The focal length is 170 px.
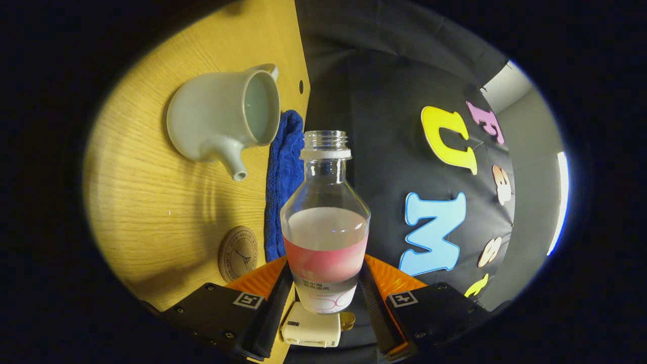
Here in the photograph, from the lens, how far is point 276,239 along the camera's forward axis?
11.21 inches

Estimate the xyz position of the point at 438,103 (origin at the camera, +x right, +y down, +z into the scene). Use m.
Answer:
(0.546, -0.452, 0.535)

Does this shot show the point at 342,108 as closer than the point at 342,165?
No

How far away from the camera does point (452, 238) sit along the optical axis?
45.2cm

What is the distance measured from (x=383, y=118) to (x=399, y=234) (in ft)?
1.582

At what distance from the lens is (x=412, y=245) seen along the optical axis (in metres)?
0.465

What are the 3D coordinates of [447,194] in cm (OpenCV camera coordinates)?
(45.9, 3.6, 48.2)

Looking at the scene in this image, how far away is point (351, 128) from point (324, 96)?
211 millimetres

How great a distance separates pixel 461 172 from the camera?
492mm

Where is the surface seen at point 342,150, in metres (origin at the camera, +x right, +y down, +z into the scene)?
(0.010, -0.023, 0.089)

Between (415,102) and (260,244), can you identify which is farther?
(415,102)

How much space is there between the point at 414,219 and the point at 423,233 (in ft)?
0.239

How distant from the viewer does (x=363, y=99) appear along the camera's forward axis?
56.3 centimetres

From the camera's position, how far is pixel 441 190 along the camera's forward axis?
0.487 meters

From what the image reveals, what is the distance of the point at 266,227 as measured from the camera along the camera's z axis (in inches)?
10.83

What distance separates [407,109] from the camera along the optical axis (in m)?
0.541

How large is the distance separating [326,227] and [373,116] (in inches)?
23.58

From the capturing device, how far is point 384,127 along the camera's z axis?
21.22 inches

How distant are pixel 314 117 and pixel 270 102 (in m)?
0.497

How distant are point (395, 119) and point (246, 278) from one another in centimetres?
67.2

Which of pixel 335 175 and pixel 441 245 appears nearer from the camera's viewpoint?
pixel 335 175

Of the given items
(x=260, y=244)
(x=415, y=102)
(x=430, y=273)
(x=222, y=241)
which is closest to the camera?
(x=222, y=241)

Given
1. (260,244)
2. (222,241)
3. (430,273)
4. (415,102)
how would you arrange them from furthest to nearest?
(415,102) → (430,273) → (260,244) → (222,241)
